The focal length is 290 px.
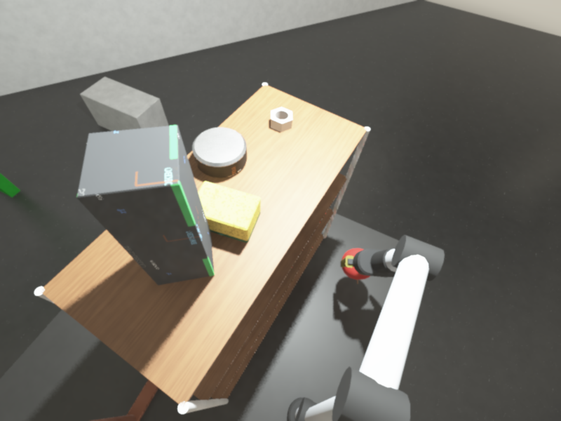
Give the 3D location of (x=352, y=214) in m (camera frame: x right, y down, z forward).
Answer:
(0.470, 0.025, 1.923)

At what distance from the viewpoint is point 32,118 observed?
2219mm

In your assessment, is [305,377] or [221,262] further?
[305,377]

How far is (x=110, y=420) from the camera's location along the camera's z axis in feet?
1.78

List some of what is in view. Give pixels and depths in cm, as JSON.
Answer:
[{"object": "can", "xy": [220, 152], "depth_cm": 45.4}, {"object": "sponge", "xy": [230, 211], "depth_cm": 39.2}, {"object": "box", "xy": [149, 201], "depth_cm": 22.8}, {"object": "nut", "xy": [282, 116], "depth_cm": 54.7}]

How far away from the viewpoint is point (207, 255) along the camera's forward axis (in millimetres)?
341

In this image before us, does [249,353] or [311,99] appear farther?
[311,99]

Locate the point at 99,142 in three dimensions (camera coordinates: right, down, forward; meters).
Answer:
(-0.146, -0.055, 0.237)

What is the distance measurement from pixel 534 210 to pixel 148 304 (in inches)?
99.78

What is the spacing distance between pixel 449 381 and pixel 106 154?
5.820ft

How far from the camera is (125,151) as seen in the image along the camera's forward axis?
233mm

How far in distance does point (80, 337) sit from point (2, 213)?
161.0cm

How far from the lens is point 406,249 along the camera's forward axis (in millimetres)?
445

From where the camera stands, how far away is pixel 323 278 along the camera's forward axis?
2.801 ft

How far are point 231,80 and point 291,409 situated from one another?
2563mm

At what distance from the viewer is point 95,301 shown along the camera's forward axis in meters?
0.36

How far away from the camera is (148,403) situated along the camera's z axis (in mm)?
664
